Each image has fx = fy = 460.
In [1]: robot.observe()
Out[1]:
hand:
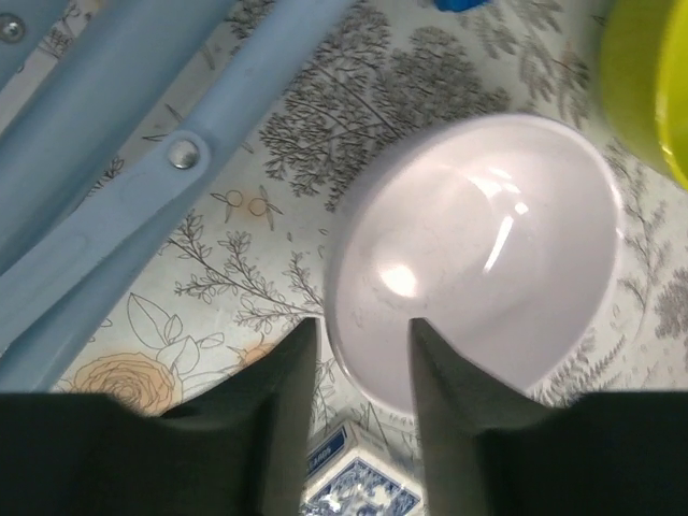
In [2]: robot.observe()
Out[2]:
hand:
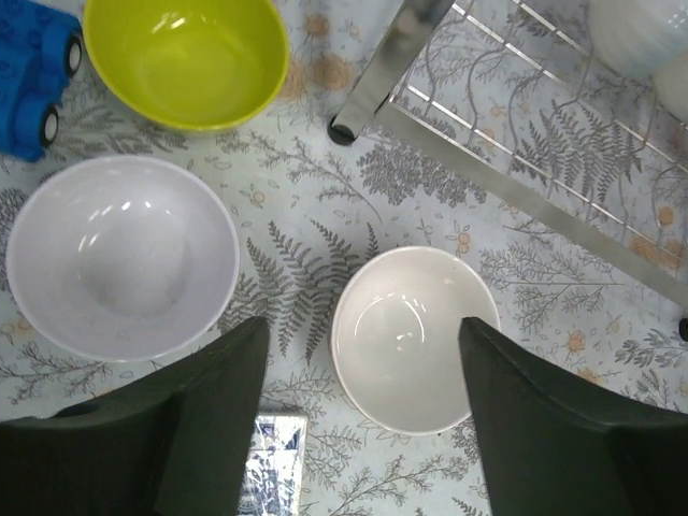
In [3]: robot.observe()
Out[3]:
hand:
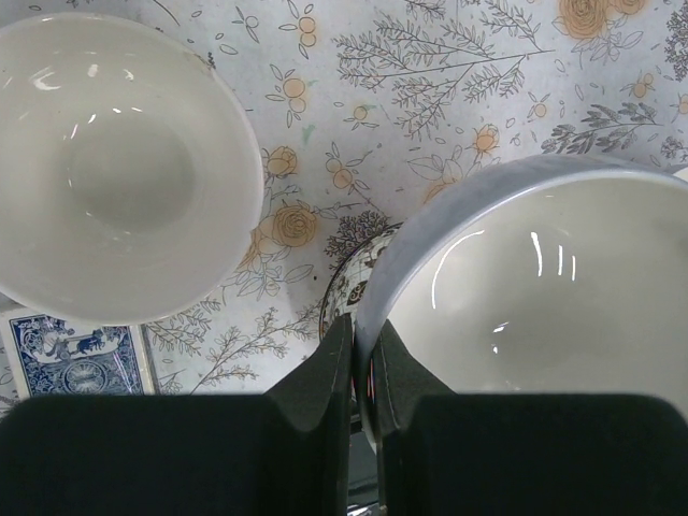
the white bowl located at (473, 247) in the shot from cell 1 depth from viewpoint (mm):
191
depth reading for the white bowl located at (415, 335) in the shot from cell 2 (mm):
341
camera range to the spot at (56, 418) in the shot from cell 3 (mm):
35
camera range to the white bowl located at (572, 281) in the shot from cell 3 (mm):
169
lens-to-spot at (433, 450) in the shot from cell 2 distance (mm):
335
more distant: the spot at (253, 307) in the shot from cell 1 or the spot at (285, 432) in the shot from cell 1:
spot at (253, 307) in the shot from cell 1
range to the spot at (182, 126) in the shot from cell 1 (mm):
104
